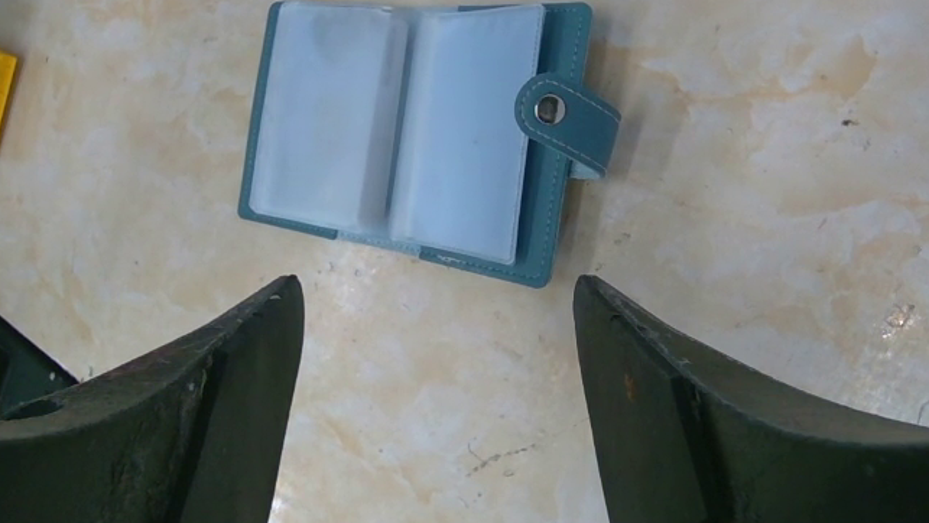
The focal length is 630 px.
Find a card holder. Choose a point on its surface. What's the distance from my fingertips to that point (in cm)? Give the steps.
Where the fingertips would meet: at (438, 288), depth ≈ 14.9 cm
Card holder: at (426, 114), depth ≈ 25.1 cm
Ahead = object depth - fingertip depth = 25.1 - 14.9 = 10.2 cm
Right of the fingertips ≈ -0.7 cm
Down from the fingertips ≈ -5.5 cm
Distance = sqrt(ahead^2 + right^2 + down^2) = sqrt(10.2^2 + (-0.7)^2 + (-5.5)^2) = 11.6 cm
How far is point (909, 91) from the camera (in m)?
0.20
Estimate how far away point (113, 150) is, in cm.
33.8
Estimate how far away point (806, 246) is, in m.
0.21
